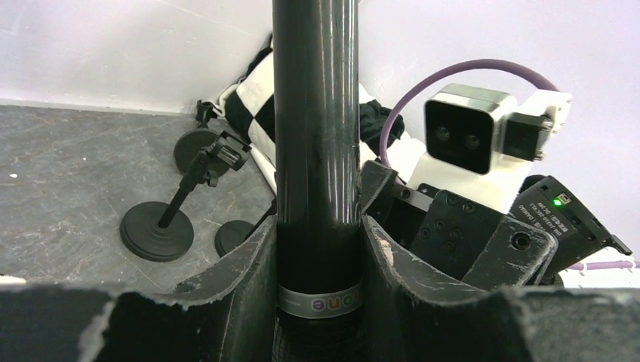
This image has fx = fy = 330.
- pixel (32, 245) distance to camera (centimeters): 41.0
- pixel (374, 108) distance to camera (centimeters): 78.0
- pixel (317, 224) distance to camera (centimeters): 11.7
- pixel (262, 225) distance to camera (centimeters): 12.8
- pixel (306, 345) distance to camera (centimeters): 11.8
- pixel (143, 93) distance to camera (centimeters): 70.2
